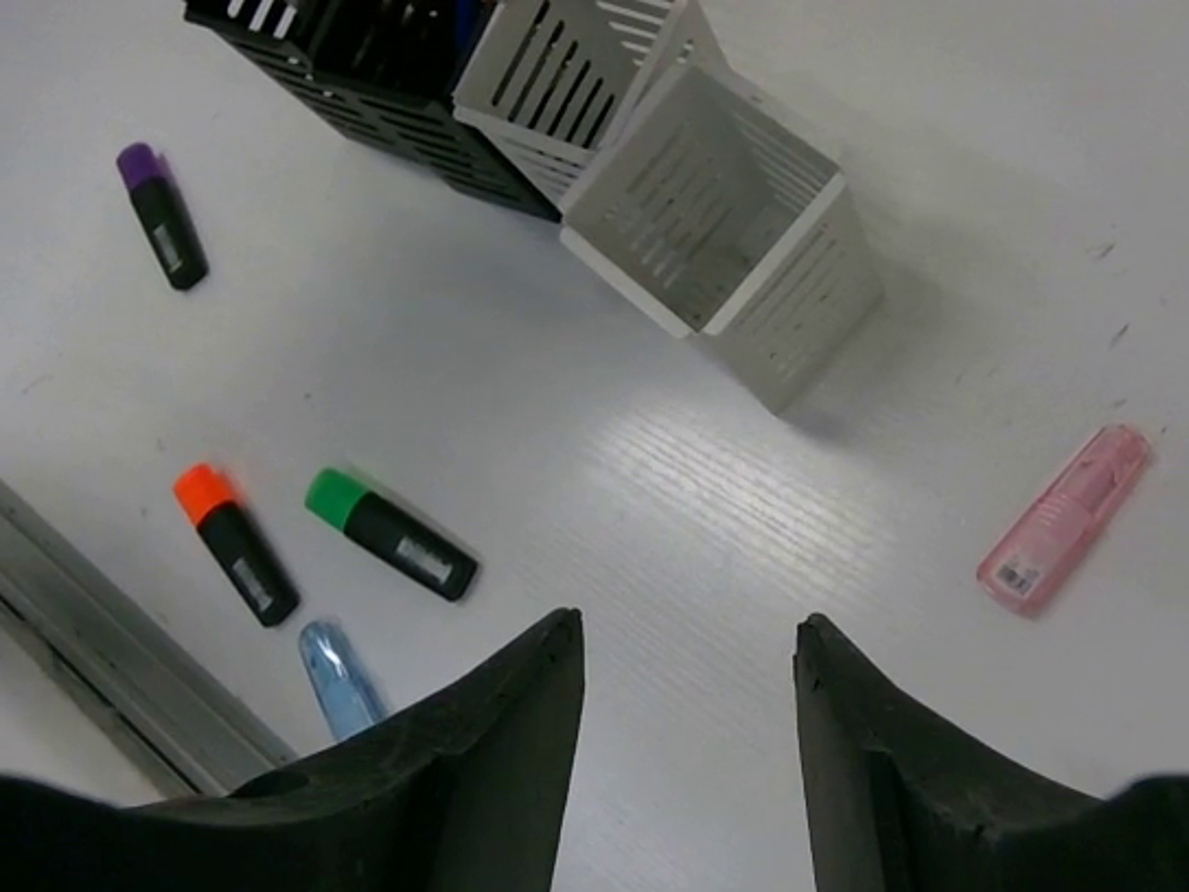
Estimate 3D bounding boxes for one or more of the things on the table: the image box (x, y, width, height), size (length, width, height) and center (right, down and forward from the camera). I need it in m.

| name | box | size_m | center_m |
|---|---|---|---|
| white plastic basket | [561, 66, 321, 346] | [0.086, 0.084, 0.105] | [0.059, -0.076, 0.353] |
| green and black highlighter | [304, 469, 176, 132] | [0.105, 0.027, 0.016] | [-0.101, 0.045, 0.454] |
| orange and black highlighter | [173, 462, 127, 165] | [0.104, 0.027, 0.016] | [-0.192, 0.054, 0.497] |

